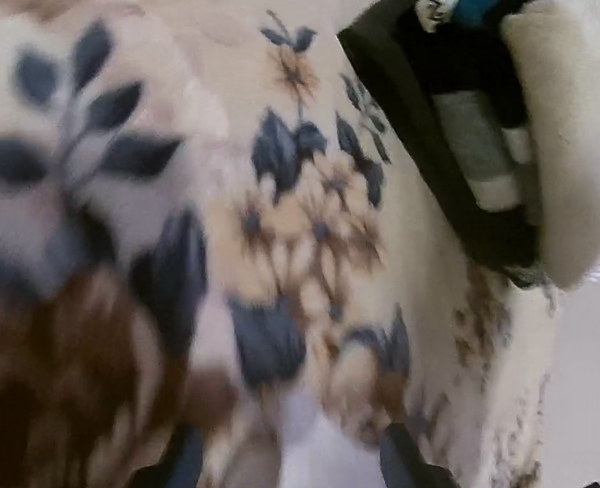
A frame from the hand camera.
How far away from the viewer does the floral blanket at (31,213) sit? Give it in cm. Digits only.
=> 9.2
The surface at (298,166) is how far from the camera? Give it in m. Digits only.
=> 0.177
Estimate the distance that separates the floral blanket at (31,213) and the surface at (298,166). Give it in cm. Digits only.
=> 11.6
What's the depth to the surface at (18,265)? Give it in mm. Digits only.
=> 88
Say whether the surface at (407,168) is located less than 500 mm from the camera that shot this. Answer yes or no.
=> Yes
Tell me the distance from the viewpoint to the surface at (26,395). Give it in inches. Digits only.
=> 3.3
